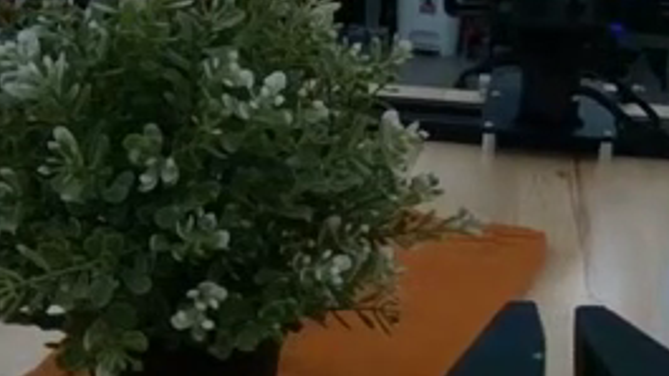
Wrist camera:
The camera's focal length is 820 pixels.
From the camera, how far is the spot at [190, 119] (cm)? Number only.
27.1

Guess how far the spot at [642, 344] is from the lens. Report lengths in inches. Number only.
3.4

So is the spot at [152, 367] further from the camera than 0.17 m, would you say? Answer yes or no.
Yes

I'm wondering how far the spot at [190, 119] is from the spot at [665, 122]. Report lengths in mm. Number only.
601

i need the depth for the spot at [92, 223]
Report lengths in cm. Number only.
26.3

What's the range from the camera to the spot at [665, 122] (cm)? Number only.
74.9

